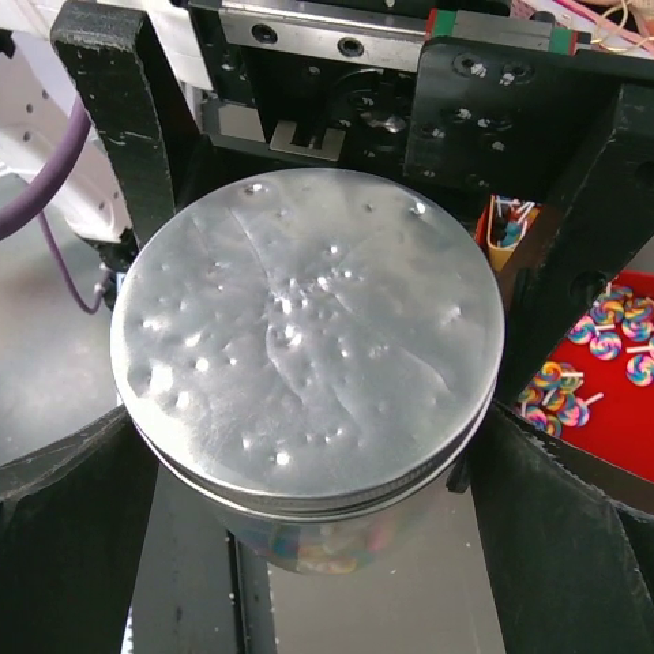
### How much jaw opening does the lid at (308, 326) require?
The lid at (308, 326): about 77 mm.

